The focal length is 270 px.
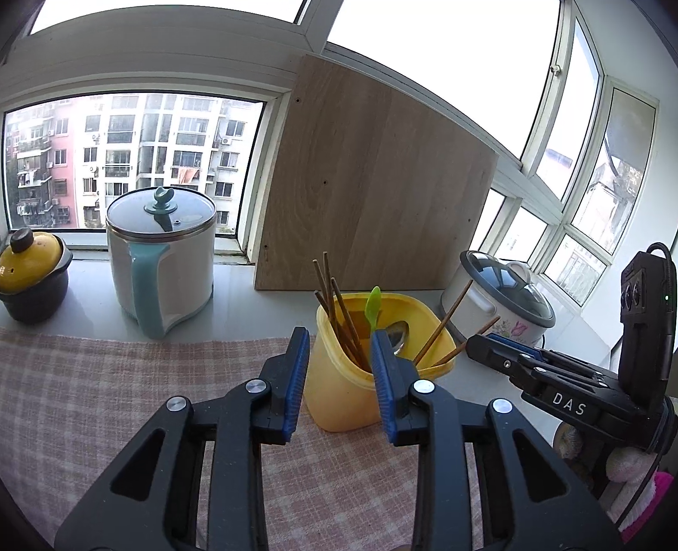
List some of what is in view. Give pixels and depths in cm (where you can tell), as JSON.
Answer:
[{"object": "green spoon", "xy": [373, 304], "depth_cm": 29.4}, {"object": "small yellow-lidded pot", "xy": [30, 277]}, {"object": "teal handle", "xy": [145, 284], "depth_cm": 22.6}, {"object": "chopsticks", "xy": [332, 308], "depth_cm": 23.2}, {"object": "tub", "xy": [338, 397], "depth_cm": 23.3}]

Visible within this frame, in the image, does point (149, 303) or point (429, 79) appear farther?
point (429, 79)

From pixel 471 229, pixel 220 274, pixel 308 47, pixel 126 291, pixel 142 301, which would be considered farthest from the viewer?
pixel 471 229

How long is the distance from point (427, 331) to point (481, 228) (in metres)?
0.78

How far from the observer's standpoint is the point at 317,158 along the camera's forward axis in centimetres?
39.1

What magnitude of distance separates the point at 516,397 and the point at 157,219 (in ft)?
2.25

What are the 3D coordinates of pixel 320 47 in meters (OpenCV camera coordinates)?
(-0.030, -0.373, 0.315)

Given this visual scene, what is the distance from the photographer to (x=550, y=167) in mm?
865

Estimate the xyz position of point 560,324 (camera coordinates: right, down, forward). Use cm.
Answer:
(96.9, 22.0, 84.2)

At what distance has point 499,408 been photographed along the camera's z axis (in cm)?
6.2

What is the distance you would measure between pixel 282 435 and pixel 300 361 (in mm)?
34

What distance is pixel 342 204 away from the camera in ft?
1.47

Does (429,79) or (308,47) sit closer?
(308,47)

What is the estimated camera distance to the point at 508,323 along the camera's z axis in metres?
0.41

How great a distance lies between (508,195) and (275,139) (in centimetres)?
87.4

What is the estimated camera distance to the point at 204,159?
1.361ft

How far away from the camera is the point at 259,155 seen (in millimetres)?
417

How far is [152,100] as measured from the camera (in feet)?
0.97
